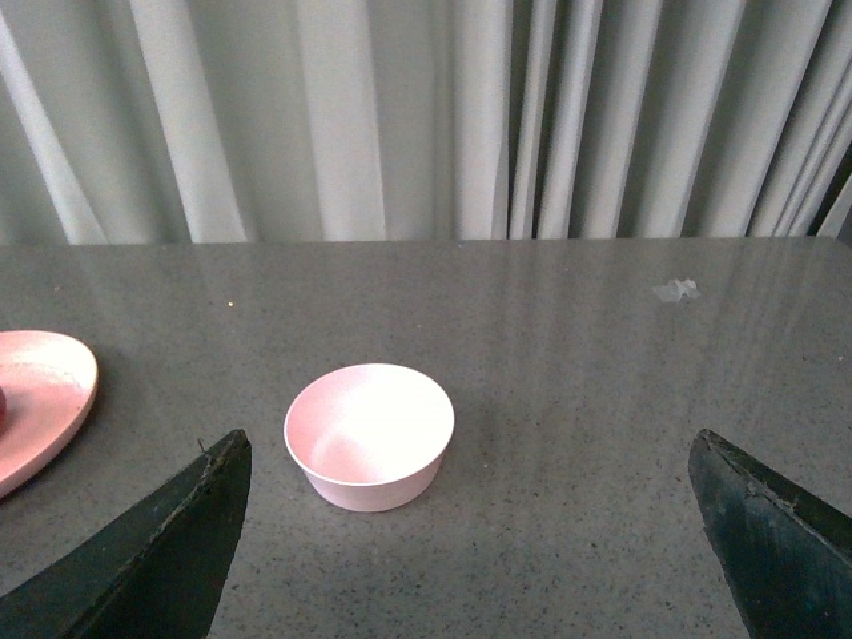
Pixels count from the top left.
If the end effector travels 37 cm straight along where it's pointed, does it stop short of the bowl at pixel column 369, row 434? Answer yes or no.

no

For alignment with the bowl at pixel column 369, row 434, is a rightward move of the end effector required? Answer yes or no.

no

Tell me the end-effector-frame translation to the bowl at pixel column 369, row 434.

5.5 cm to the left, 22.0 cm down, 25.0 cm forward

